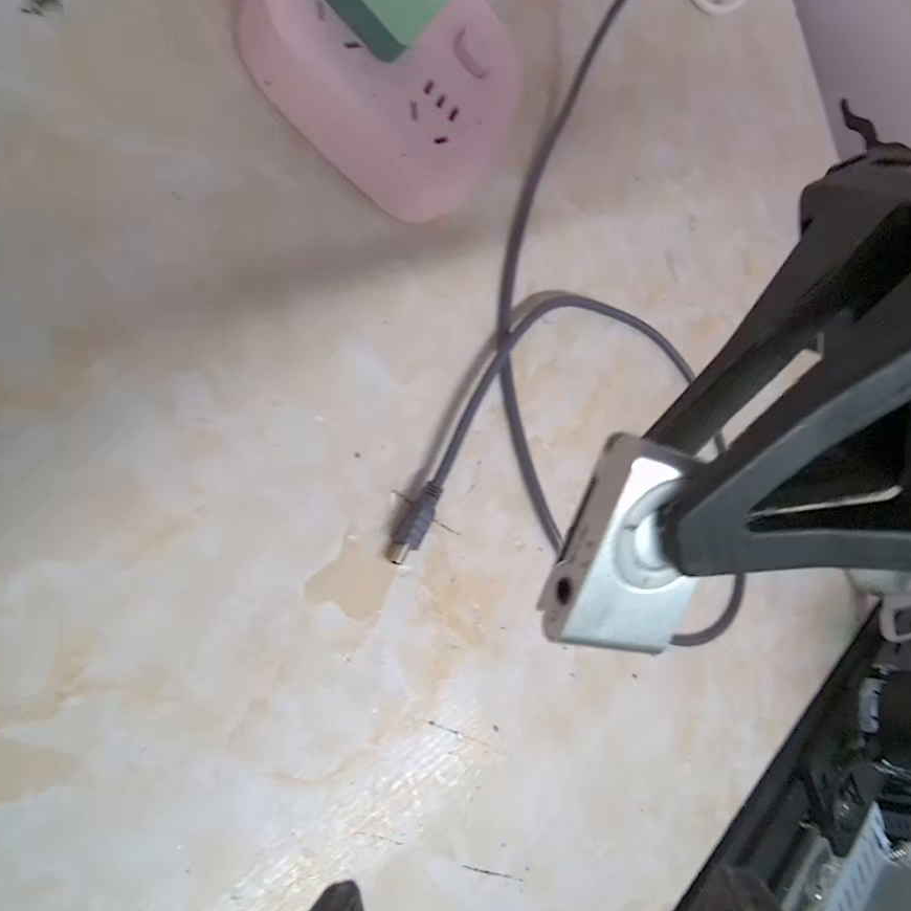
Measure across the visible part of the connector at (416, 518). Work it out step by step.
Real size ≈ 3.3 cm
Opposite edges: (396, 563), (434, 481)
Size in pixels = √((434 − 396)² + (563 − 481)²) = 90 px
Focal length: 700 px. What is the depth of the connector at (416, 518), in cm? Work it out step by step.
Distance = focal length × real size / size in pixels = 700 × 3.3 / 90 = 25.7 cm
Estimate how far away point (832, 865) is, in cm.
42.9
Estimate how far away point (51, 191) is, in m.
0.208
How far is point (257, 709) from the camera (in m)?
0.230
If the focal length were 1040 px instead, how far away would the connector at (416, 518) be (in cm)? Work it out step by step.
Distance = focal length × real size / size in pixels = 1040 × 3.3 / 90 = 38.1 cm
